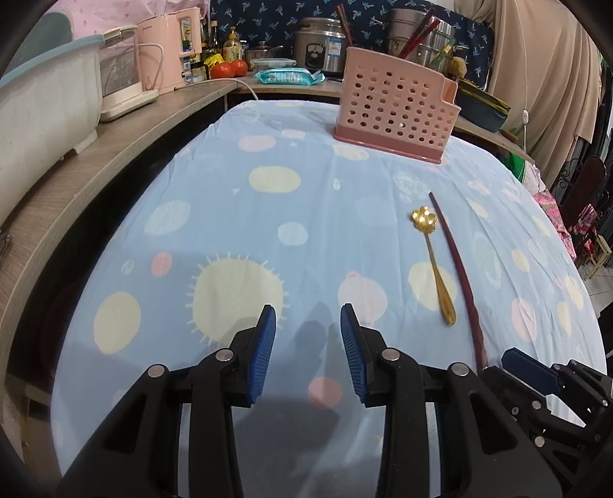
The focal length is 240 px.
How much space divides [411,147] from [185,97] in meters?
0.434

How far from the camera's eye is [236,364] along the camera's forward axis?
74 millimetres

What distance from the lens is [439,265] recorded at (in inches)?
6.99

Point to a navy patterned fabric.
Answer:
(267,15)

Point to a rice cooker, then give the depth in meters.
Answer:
[320,46], 0.616 meters

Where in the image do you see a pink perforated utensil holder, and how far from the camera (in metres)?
(394, 111), 0.275 metres

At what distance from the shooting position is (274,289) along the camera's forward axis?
151 millimetres

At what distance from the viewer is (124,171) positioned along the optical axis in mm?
212

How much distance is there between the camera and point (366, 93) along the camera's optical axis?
0.264 m

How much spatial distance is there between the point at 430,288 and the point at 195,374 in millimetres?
164

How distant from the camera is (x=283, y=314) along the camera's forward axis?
0.140 metres

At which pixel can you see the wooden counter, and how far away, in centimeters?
[127, 126], 25.5 centimeters

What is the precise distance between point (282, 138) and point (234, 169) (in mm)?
98

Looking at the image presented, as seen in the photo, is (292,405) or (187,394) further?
(292,405)

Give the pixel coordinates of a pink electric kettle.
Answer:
[170, 50]

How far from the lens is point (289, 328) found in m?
0.134

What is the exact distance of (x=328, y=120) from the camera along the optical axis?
377 mm

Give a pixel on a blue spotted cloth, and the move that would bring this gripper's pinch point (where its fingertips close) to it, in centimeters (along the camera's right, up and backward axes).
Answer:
(267, 214), offset (-3.3, 6.4, -6.6)

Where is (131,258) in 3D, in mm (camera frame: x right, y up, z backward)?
(-142, -8, -152)

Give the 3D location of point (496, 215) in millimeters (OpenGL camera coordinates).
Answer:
(260, 45, -245)

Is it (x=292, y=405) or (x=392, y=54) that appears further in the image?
(x=392, y=54)

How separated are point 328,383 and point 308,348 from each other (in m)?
0.024

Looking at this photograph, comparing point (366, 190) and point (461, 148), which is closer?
point (366, 190)
